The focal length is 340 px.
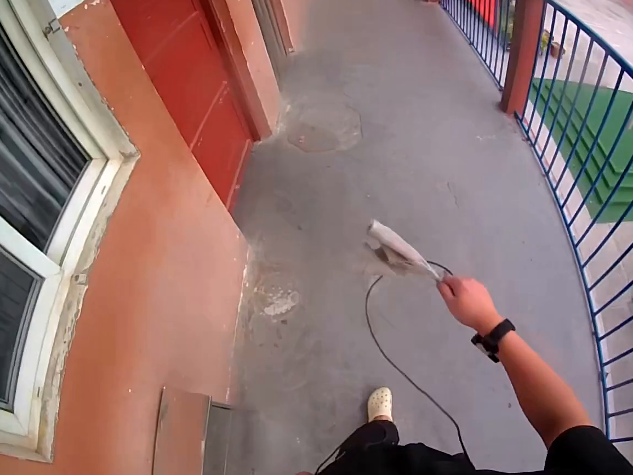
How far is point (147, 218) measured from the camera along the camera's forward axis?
40.66 inches

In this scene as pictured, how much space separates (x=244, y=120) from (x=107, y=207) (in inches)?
56.11

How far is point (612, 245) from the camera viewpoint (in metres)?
4.833

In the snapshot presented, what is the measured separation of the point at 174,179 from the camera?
118.2 cm

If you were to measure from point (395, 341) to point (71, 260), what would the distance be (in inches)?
52.14

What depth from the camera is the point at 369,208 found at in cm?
181.6

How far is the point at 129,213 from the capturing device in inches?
37.01

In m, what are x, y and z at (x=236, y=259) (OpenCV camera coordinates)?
(-0.413, 0.112, 1.696)

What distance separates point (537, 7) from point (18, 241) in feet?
8.617

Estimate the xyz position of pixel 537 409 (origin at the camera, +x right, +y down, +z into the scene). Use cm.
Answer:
(32.4, 25.6, 36.9)

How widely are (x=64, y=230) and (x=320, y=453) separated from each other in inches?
52.16

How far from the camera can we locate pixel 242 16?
1.716 m

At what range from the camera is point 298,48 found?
9.311 feet

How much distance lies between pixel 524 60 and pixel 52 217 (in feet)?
8.512

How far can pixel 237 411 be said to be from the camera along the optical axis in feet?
3.859

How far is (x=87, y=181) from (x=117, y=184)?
0.336ft

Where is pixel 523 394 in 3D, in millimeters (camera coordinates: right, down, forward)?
(317, 243, 407)

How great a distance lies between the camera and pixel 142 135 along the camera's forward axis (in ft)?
3.211
